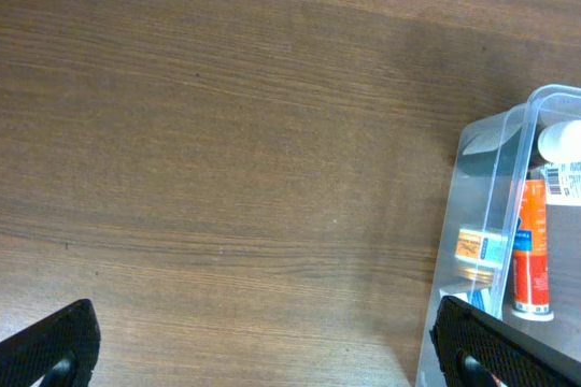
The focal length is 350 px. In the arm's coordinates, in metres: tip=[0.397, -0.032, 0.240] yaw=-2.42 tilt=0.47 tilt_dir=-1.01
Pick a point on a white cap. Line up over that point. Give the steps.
White cap: at (568, 140)
Going straight down, the gripper lands at: (248, 230)
Gap right in the image ≈ 0.227 m
Gap up in the image ≈ 0.077 m
Image right, in the arm's axes = (cos(yaw), sin(yaw)) = (cos(-2.42), sin(-2.42)) = (-0.751, -0.661)
Image up, in the arm's axes = (-sin(yaw), cos(yaw)) = (0.661, -0.751)
Move = gap right × image right + gap up × image up = 0.227 × (-0.751, -0.661) + 0.077 × (0.661, -0.751) = (-0.120, -0.208) m
Goal = tip + move = (0.397, -0.032) + (-0.120, -0.208) = (0.277, -0.240) m
Length of the move = √((-0.120)² + (-0.208)²) = 0.240 m
Lined up before moving (within 0.02 m)? 0.240 ≥ 0.02, so no
